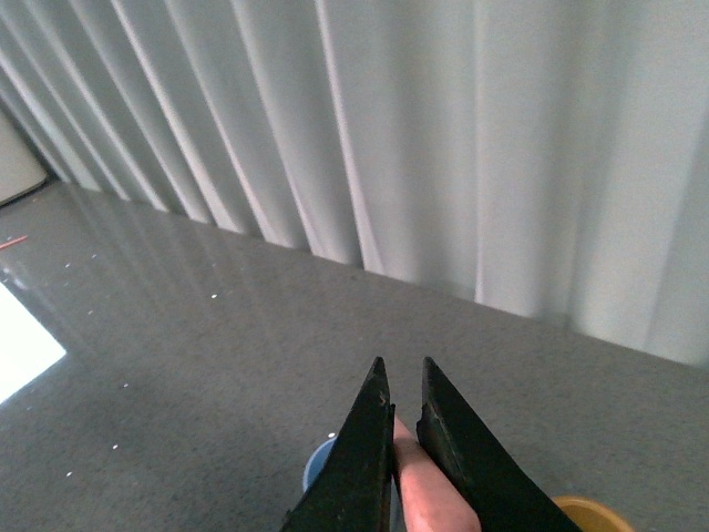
How far back is the point at (104,243) relative to the chopstick @ (428,489), as seen by the camera in inches?
Answer:
40 inches behind.
How far back is the point at (60,47) relative to the point at (75,415), as seen by the camera in inches?
Answer:
8 inches behind.
How far back is the point at (193,217) relative to the point at (537,348), as seen by the camera in inches?
Answer:
19 inches behind.
How far back is the point at (393,205) relative to the point at (627,364), as seen by the camera in inches?
Answer:
4 inches behind.
For the log: distance between the point at (627,364) and the chopstick @ (428,489) in inches?
Answer:
22 inches
